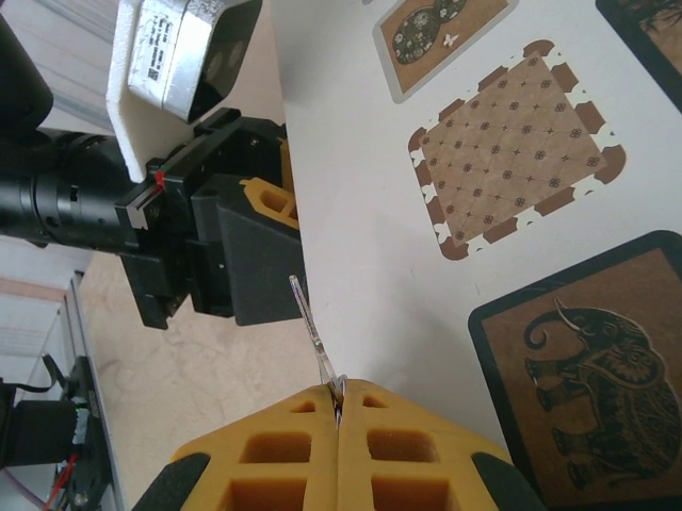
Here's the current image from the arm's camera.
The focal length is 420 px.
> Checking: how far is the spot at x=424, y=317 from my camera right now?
9.8 cm
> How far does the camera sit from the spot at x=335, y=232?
13.1 cm
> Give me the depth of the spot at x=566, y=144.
7.7 cm
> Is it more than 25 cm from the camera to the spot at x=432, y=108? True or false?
false
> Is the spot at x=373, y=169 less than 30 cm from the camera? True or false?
true
